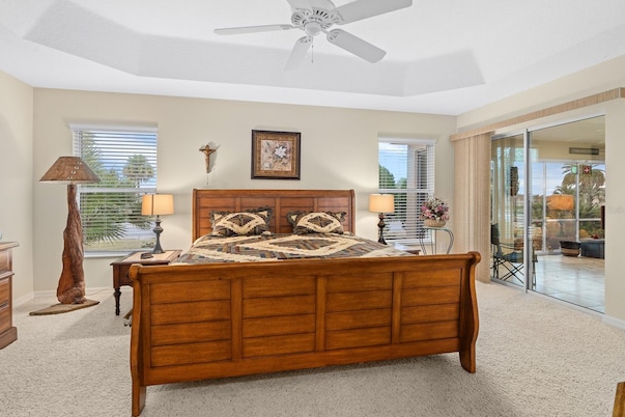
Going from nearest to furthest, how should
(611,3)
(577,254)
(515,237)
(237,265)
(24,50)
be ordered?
1. (237,265)
2. (611,3)
3. (24,50)
4. (577,254)
5. (515,237)

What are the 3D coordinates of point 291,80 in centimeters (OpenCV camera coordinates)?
(-24, -151, 395)

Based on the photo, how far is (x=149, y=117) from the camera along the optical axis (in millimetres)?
4230

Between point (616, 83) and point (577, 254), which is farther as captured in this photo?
point (577, 254)

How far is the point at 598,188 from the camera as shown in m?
3.43

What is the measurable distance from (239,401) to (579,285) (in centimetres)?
386

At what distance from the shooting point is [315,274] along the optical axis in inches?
84.6

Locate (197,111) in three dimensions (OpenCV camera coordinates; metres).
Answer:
(-1.50, -1.26, 4.37)

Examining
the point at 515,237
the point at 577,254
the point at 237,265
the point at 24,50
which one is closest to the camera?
the point at 237,265

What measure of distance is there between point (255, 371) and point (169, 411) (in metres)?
0.51

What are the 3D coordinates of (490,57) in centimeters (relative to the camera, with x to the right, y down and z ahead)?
(190, -161, 356)

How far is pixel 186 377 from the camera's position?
197cm

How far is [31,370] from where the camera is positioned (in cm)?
231

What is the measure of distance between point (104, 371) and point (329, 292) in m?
1.66

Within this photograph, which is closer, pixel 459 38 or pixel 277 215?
pixel 459 38

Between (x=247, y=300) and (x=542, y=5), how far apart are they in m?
3.19

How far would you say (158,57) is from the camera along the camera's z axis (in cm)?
352

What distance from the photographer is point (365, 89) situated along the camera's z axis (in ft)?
13.6

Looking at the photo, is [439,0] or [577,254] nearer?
[439,0]

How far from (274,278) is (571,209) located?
3.59 m

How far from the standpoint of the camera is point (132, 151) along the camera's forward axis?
4252 mm

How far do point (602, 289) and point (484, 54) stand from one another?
8.98ft

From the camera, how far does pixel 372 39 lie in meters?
3.31
